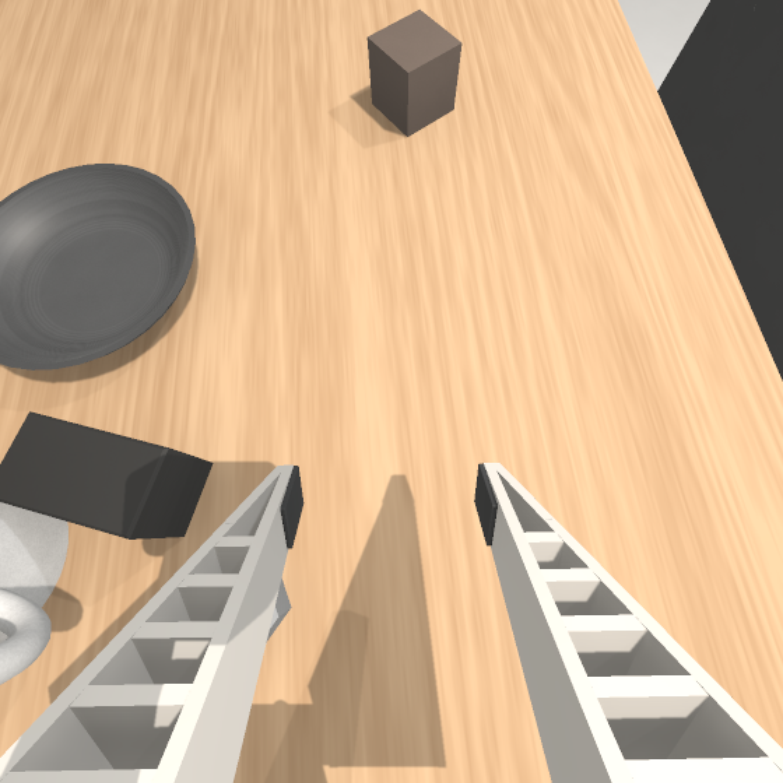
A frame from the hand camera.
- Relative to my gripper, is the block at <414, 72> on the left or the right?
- Right.
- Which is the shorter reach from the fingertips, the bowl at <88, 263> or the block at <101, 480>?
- The block.
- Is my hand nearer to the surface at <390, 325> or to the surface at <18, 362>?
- The surface at <390, 325>.
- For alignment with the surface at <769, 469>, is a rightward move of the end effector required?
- Yes.
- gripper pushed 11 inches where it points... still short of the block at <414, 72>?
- No.
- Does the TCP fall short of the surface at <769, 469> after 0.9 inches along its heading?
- Yes.
